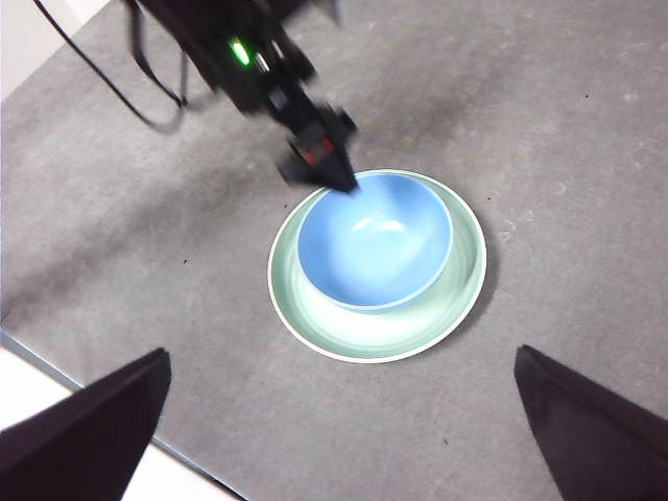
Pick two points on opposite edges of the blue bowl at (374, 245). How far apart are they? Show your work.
Physical size ≈ 13.3 cm
Opposite edges: (307, 277), (444, 206)
Size in the image = sqrt((444 - 307)^2 + (277 - 206)^2) = 154 px
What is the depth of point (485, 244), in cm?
44.2
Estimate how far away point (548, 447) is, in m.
0.106
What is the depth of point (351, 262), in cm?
45.8
